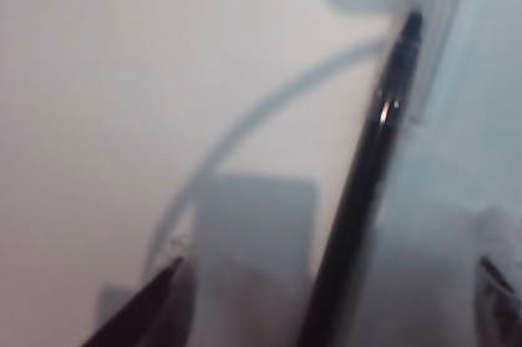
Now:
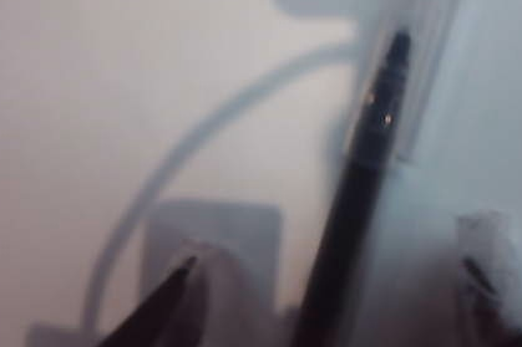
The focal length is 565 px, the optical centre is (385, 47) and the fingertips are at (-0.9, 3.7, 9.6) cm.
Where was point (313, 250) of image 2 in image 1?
[331, 220]
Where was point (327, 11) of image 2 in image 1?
[367, 4]
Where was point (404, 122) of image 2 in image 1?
[416, 89]
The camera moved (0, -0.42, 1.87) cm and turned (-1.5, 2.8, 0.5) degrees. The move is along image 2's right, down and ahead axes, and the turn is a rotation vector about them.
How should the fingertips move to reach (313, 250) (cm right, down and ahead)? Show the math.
Same point in image 1: (331, 220)
Lens distortion: small
Without the rotation = (331, 220) rotated by (1.5, -2.8, -0.5) degrees = (305, 205)
Disparity in y = 205 - 250 = -45 px
Pixels from centre = 205 - 47 = 158 px
Depth = (focal length * move down - pixels from centre * move ahead) / disparity = (565 * (-0.42) - 158 * 1.87) / (-45) = (-237.3 - 295.46) / (-45) = -532.76 / (-45) = 11.8 cm
Right of the camera = (x - centre x) * depth / focal length = (313 - 385) * 11.8 / 565 = -1.5 cm
Down from the camera = (y - centre y) * depth / focal length = (250 - 47) * 11.8 / 565 = 4.2 cm
From the fingertips = (right, down, depth) - fingertips = (-1.5, 4.2, 11.8) - (-0.9, 3.7, 9.6) = (-0.6, 0.5, 2.2) cm
Between the fingers? no
